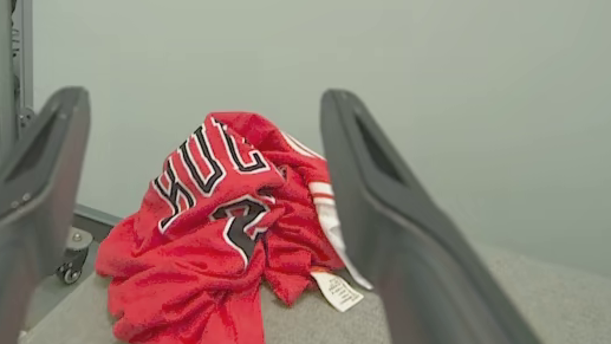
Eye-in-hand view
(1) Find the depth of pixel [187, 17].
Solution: Approximately 79.4 centimeters
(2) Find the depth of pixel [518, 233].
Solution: Approximately 81.3 centimeters
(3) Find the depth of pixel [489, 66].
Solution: Approximately 73.5 centimeters
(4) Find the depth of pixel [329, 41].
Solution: Approximately 76.5 centimeters
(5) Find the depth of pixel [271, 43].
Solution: Approximately 78.3 centimeters
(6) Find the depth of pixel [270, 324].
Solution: Approximately 39.5 centimeters
